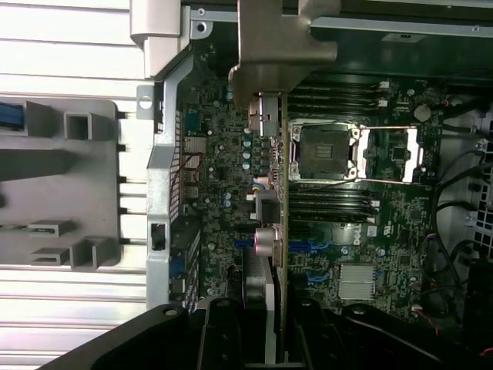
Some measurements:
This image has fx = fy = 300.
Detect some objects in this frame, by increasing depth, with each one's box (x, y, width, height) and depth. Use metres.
1. blue plastic part: [169, 257, 17, 21], 0.254 m
2. blue plastic part: [185, 109, 15, 24], 0.347 m
3. blue plastic part: [306, 272, 24, 13], 0.369 m
4. blue plastic part: [234, 240, 105, 14], 0.372 m
5. green motherboard: [182, 79, 262, 239], 0.377 m

